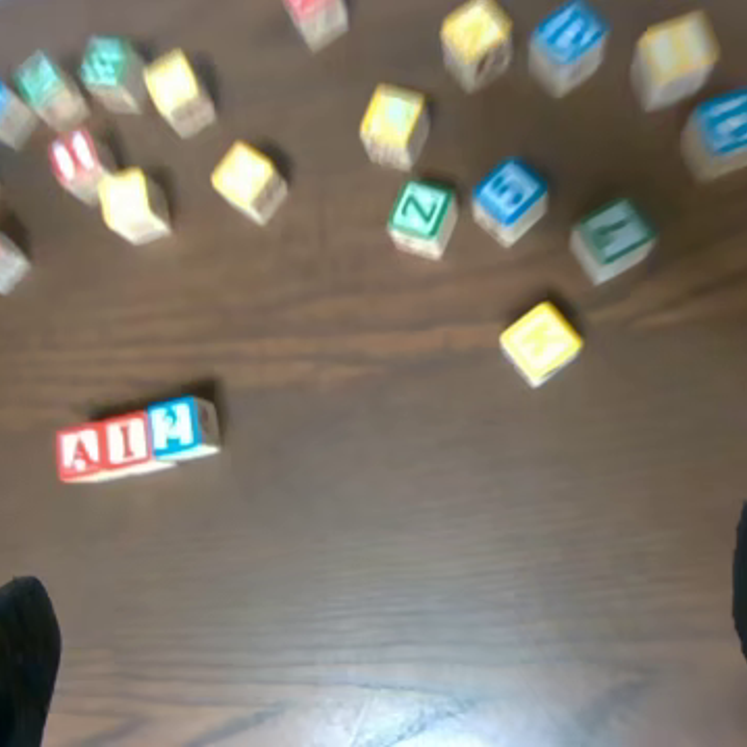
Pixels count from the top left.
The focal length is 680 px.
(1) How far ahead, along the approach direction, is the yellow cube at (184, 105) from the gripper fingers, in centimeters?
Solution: Approx. 39 cm.
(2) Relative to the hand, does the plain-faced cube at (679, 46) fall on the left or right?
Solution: Right.
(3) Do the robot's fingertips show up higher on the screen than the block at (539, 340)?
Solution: No.
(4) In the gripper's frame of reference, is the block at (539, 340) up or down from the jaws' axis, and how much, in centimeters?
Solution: Down: 6 cm.
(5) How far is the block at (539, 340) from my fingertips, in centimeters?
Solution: Approx. 28 cm.
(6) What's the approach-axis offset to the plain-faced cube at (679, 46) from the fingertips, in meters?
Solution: Approx. 0.34 m.
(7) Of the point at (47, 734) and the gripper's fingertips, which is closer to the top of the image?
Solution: The gripper's fingertips.
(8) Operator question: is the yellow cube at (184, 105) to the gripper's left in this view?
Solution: Yes.
